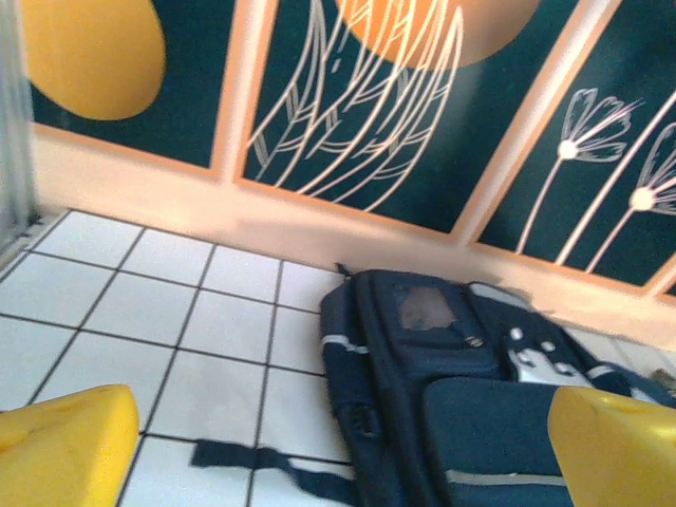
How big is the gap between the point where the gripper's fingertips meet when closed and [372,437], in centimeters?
32.5

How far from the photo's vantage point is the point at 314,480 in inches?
14.93

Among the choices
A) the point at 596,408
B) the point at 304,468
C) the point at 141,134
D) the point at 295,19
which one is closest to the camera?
the point at 596,408

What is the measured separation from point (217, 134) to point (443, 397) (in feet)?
1.316

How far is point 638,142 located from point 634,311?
1.045ft

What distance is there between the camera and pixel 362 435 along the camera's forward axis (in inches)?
15.27

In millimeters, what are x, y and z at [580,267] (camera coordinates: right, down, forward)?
(384, 19, 651)

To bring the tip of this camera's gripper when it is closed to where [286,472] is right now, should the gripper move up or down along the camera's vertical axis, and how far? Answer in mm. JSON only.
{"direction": "down", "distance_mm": 162}

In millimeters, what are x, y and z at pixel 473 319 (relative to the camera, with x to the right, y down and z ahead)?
(172, 79, 520)

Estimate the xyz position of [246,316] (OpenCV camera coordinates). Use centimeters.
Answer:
(-11.1, 7.5, 51.7)

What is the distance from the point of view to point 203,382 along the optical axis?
427mm

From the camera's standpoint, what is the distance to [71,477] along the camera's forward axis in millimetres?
71

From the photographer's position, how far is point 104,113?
0.504m

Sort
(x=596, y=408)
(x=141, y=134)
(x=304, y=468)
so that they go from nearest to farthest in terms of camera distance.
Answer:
(x=596, y=408)
(x=304, y=468)
(x=141, y=134)

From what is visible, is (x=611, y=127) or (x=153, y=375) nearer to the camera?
(x=153, y=375)

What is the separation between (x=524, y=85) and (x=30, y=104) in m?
0.589

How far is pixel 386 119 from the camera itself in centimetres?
51.5

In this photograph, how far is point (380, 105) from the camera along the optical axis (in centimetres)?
50.5

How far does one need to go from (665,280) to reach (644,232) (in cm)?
11.8

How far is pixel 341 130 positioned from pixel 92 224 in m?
0.358

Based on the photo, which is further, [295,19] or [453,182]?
[453,182]

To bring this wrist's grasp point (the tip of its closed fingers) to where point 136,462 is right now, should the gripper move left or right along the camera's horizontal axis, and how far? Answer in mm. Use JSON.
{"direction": "left", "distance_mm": 169}

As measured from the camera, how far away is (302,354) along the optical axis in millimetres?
496

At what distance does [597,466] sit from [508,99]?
50.6 cm

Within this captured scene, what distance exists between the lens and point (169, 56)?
469 mm

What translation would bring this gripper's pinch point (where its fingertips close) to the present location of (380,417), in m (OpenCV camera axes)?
(0.042, 0.122, 0.308)

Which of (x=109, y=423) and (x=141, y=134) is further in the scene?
(x=141, y=134)
